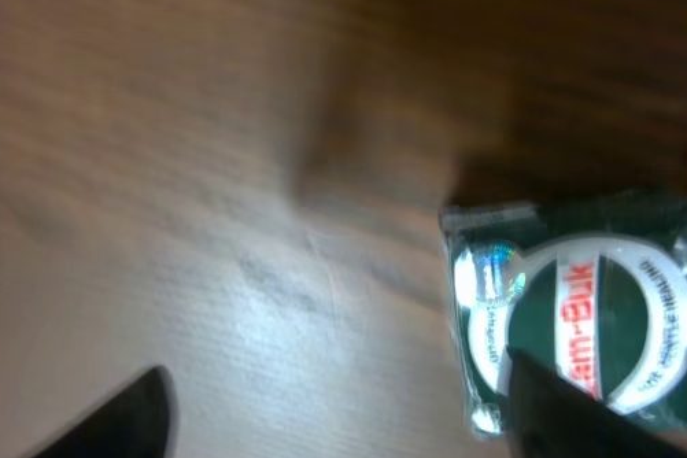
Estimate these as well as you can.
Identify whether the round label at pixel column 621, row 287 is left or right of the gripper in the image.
Right
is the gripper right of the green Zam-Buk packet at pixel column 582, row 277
No
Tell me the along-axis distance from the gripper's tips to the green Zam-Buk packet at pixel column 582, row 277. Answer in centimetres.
1.7 centimetres
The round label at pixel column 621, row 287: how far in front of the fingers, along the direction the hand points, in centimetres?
1.6 centimetres
